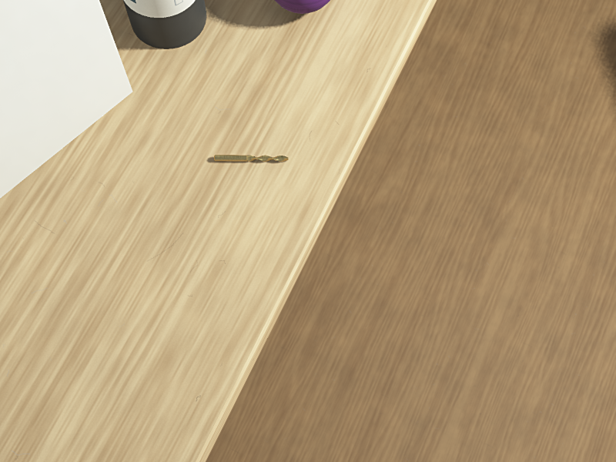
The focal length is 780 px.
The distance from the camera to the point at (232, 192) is 56.3 cm.
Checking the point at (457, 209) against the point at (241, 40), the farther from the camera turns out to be the point at (457, 209).
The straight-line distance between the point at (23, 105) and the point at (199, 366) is 20.6 cm.
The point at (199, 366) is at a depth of 51.7 cm.
